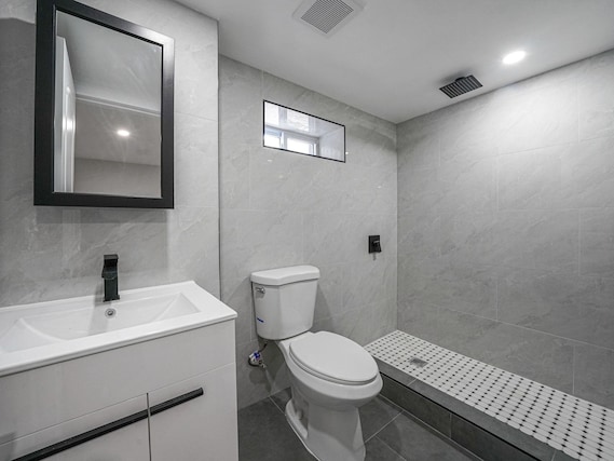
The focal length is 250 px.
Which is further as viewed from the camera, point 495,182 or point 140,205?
point 495,182

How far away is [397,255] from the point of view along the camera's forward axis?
253cm

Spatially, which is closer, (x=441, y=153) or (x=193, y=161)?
(x=193, y=161)

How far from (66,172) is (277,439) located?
5.28 feet

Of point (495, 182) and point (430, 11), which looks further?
point (495, 182)

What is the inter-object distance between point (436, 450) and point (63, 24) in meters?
2.51

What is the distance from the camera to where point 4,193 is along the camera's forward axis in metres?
0.79

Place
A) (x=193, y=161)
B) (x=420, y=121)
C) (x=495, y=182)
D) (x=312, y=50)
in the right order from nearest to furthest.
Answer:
(x=193, y=161) → (x=312, y=50) → (x=495, y=182) → (x=420, y=121)

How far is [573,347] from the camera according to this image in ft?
5.38

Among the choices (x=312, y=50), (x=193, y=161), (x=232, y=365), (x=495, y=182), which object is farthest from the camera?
(x=495, y=182)

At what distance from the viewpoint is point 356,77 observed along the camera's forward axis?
175 centimetres

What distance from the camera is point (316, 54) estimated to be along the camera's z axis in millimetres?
1498

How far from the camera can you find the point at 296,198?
176cm

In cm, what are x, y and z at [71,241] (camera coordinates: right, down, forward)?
(-91, 4, 91)

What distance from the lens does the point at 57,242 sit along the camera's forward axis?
0.88m

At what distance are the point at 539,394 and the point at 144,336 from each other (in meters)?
2.26

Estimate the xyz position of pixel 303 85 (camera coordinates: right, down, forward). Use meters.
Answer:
(-0.03, -1.05, 1.81)

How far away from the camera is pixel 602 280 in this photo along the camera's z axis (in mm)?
1555

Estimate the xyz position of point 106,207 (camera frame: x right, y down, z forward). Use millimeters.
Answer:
(-812, -91, 955)

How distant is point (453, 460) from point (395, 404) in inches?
16.1

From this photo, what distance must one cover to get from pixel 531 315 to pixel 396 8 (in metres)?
2.05

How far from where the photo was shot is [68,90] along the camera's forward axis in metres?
0.88

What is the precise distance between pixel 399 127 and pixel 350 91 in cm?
83
